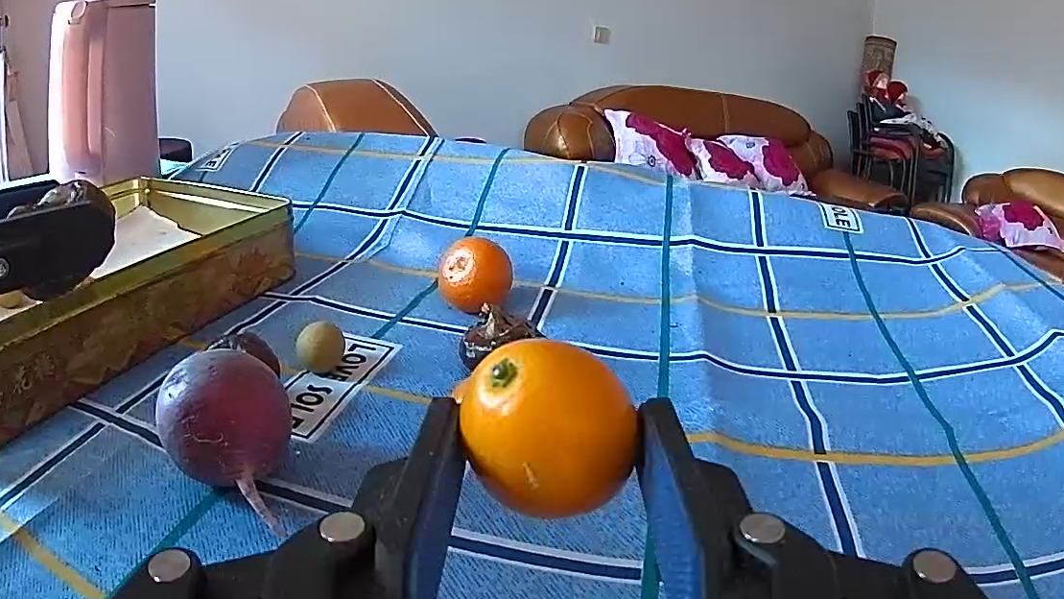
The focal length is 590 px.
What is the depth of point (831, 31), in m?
3.70
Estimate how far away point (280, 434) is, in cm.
18.6
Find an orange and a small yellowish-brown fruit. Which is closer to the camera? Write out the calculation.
Orange: at (547, 418), depth: about 9.8 cm
Small yellowish-brown fruit: at (318, 348), depth: about 26.6 cm
Depths: 9.8 < 26.6
Closer: orange
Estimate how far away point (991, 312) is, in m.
0.33
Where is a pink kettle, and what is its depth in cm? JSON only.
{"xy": [105, 140], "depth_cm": 45.4}
